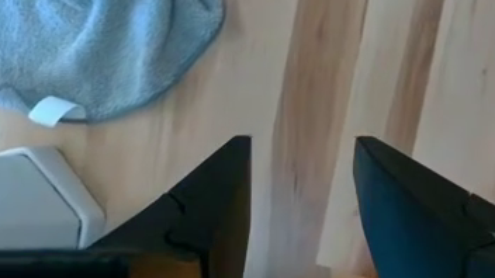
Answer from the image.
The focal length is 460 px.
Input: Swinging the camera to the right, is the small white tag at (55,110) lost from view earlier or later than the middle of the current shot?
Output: Earlier
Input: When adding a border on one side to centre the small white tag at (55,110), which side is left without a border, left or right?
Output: Right
